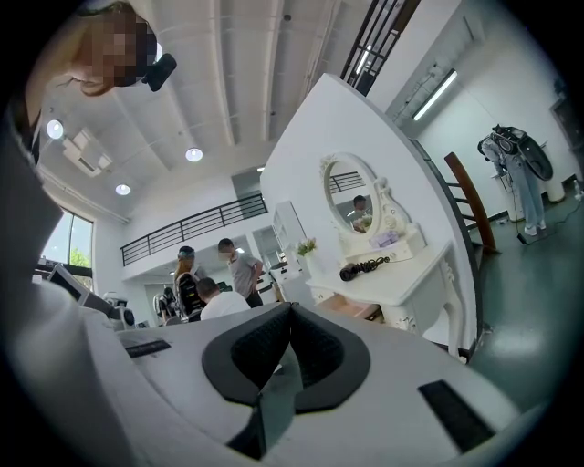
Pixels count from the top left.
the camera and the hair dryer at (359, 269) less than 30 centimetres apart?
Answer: no
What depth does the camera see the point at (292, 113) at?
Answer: about 436.9 centimetres
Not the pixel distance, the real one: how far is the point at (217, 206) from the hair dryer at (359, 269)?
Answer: about 477.8 centimetres
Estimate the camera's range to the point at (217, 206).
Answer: about 430.1 centimetres
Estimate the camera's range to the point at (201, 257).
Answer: about 386.6 centimetres
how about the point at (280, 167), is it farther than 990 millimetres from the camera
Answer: yes
